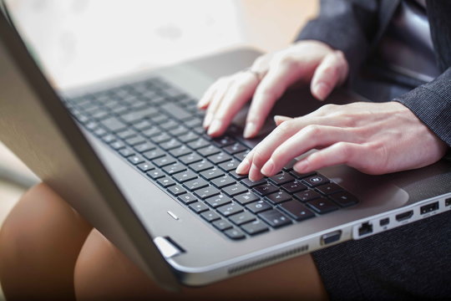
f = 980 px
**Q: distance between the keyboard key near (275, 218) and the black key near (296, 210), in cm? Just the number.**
1.8

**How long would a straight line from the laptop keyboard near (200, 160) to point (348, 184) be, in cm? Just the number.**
13.2

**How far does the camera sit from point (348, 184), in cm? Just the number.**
72.5

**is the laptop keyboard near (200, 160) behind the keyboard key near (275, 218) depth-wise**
yes

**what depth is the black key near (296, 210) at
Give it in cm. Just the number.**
69.1

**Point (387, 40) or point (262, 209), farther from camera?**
point (387, 40)

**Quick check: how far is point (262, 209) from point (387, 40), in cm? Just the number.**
34.7

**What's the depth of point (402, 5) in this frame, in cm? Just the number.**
94.6

